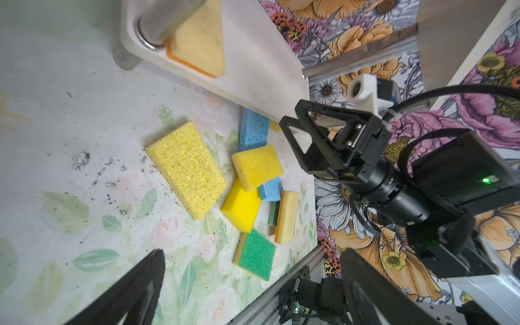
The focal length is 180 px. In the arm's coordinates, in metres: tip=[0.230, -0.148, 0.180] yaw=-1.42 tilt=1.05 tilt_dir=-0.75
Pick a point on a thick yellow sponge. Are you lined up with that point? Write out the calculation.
Thick yellow sponge: at (179, 155)
Spot straight below the gripper: (121, 217)
Offset right in the image: about 0.060 m
Offset up in the image: about 0.070 m
Image right, in the arm's axes = (cos(yaw), sin(yaw)) = (cos(-1.42), sin(-1.42)) = (0.150, -0.989)
Image up, in the arm's axes = (-sin(yaw), cos(yaw)) = (0.989, 0.150)
Move = offset right * image right + offset up * image up = 0.060 * (0.150, -0.989) + 0.070 * (0.989, 0.150) = (0.078, -0.049) m
Target = tip + move = (0.230, -0.148) + (0.078, -0.049) = (0.308, -0.197) m
Length of the move = sqrt(0.078^2 + (-0.049)^2) = 0.092 m
Lined up (within 0.02 m)? 0.092 >= 0.02, so no
